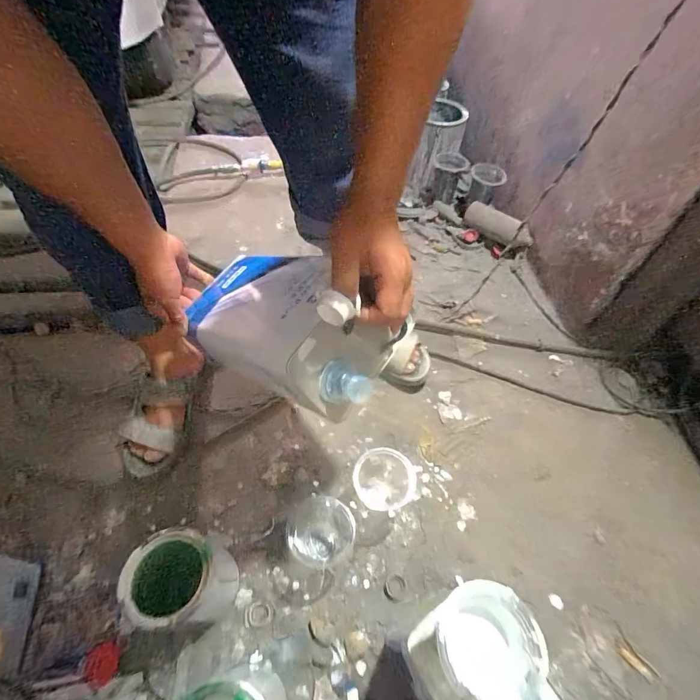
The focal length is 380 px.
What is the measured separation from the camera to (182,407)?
0.668m

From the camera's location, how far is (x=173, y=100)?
1644 millimetres

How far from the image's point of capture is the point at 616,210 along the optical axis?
0.727 metres

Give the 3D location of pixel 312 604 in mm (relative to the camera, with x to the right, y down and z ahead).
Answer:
(-54, 368, 524)

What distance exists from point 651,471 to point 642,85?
69.0cm

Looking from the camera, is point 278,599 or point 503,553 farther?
point 503,553

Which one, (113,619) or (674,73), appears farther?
(674,73)

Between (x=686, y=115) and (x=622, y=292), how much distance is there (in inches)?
12.06

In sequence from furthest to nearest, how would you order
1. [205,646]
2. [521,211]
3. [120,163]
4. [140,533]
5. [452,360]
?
[521,211] → [452,360] → [140,533] → [205,646] → [120,163]

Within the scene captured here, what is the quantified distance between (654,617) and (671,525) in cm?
17.2

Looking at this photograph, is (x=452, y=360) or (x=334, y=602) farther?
(x=452, y=360)

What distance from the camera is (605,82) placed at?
825mm

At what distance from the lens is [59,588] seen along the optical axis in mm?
528

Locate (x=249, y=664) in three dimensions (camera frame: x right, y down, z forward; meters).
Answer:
(-0.135, 0.423, 0.483)

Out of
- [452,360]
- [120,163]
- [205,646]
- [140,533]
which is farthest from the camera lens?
[452,360]

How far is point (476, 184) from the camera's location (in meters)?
1.097

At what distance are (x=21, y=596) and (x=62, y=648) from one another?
0.298 ft

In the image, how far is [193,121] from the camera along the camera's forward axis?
1.704 meters

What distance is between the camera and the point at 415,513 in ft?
2.005

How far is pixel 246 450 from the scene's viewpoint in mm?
662

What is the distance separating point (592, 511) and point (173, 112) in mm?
1952

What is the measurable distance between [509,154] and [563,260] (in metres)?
0.344

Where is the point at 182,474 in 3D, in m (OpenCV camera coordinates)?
(-0.283, 0.213, 0.632)
